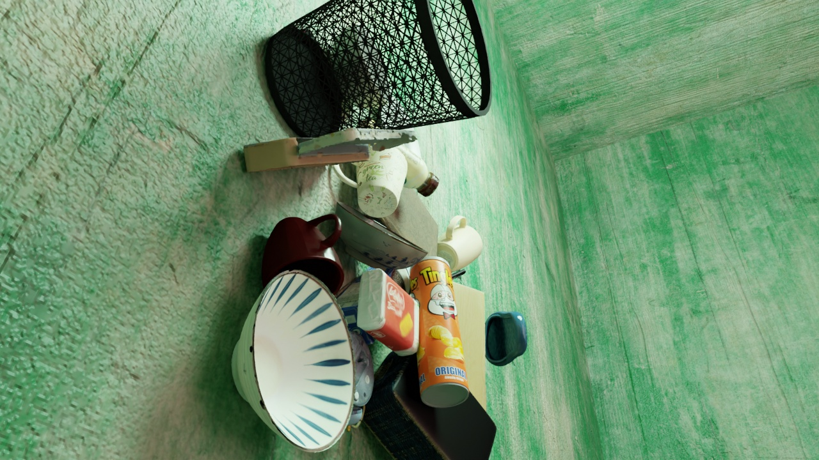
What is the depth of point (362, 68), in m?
0.924
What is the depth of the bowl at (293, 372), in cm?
58.9
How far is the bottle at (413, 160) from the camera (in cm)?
95.8
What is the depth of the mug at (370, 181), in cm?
88.7
